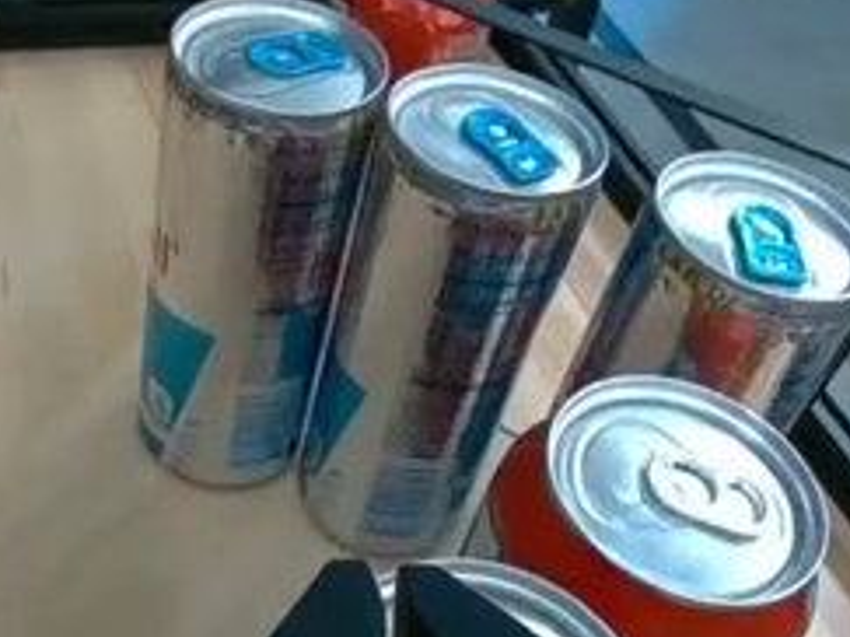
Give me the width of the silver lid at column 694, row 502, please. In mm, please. About 54 millimeters.
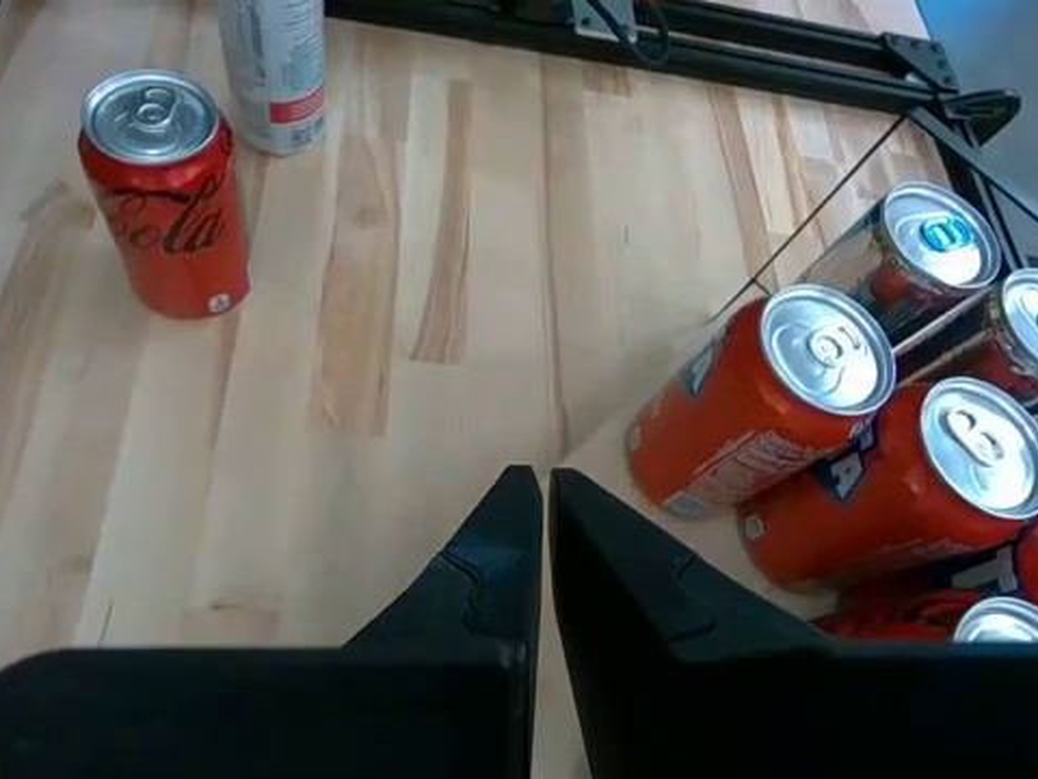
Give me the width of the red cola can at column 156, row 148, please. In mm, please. About 61 millimeters.
